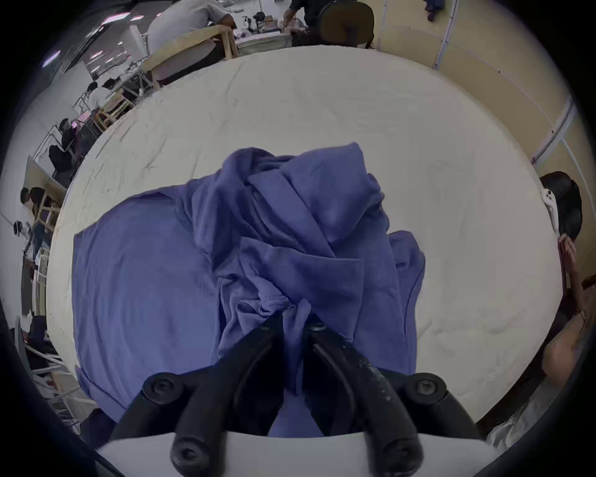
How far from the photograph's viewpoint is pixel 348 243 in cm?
11.3

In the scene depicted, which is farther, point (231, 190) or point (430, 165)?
point (430, 165)

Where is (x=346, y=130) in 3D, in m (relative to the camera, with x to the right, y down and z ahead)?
(0.059, -0.133, 0.184)

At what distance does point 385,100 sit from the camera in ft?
0.708

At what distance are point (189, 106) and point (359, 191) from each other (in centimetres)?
41.6

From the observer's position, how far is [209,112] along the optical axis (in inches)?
9.13

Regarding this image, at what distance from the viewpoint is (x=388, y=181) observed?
0.505 ft

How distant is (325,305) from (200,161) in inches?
8.31

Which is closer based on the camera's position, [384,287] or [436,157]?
[384,287]

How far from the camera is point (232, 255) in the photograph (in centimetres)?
11.7

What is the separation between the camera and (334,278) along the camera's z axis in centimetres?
10.0

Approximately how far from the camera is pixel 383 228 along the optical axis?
0.385 ft

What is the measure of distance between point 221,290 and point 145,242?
11.8 cm

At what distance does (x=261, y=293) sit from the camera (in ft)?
0.342

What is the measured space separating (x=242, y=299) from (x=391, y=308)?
0.104 m

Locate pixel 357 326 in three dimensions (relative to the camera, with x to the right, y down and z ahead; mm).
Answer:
(41, 60, 106)

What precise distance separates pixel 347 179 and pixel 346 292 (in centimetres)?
6.9

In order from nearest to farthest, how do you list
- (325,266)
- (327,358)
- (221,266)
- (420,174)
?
1. (327,358)
2. (325,266)
3. (221,266)
4. (420,174)

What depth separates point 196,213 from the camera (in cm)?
11.7

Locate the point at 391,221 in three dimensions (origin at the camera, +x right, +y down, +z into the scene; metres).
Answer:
(0.081, -0.015, 0.139)

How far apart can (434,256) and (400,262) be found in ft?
0.140

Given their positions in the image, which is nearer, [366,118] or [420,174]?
[420,174]

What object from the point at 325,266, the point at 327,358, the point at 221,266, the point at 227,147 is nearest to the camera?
the point at 327,358
